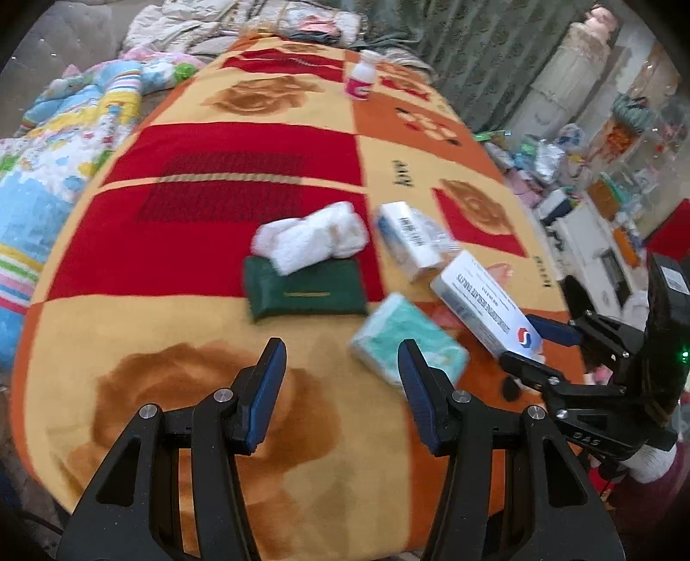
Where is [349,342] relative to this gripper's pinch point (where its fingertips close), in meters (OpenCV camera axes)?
(0.006, 0.009, 0.057)

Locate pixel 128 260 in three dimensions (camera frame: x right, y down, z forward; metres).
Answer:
(-0.172, -0.018, 0.164)

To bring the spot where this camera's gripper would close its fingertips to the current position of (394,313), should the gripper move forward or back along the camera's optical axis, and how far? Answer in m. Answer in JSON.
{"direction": "forward", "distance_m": 0.048}

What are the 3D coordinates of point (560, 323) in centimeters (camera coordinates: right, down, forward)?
(18.3, 3.5, 16.5)

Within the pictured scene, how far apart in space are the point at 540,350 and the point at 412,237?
0.150m

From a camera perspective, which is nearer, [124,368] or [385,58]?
[124,368]

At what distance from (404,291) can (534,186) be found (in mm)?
2125

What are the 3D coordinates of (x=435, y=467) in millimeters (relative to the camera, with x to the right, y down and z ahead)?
(70, 138, 153)

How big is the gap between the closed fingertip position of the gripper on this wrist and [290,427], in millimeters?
66

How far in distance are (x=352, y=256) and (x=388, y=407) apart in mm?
124

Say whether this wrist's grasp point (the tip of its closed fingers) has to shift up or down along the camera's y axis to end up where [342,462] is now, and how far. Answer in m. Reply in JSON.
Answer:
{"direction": "down", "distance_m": 0.081}

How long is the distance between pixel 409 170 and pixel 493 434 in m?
0.337

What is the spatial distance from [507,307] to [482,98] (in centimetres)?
245.9

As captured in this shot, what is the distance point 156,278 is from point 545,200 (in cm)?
228.3

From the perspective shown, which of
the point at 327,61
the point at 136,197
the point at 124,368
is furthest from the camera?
the point at 327,61

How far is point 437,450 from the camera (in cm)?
6.5

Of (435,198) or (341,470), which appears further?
(435,198)

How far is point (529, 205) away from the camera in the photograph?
5.318ft

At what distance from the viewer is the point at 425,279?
9.46 inches

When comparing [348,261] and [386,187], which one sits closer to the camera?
[348,261]

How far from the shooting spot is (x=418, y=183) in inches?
12.62

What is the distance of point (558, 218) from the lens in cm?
143.9

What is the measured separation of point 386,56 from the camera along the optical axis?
1081mm

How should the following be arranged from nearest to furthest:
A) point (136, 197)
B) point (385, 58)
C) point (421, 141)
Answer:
1. point (136, 197)
2. point (421, 141)
3. point (385, 58)

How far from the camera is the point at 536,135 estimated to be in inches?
59.89

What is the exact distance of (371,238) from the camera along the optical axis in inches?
9.64

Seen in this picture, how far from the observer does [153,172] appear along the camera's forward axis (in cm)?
21.2
